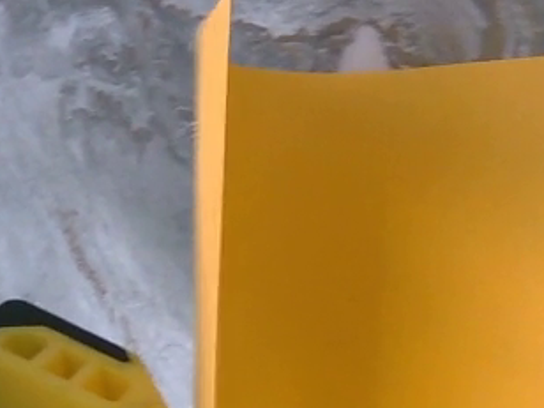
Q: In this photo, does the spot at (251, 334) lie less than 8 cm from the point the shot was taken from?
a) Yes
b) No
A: b
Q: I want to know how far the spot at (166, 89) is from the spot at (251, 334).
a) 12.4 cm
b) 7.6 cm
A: a
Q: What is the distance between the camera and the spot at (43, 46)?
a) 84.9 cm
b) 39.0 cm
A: b
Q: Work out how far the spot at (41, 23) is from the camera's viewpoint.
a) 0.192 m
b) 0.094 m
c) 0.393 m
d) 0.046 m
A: c
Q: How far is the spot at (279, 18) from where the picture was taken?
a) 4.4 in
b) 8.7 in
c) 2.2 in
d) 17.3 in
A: b
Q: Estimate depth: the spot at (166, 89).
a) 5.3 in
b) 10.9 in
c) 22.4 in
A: b
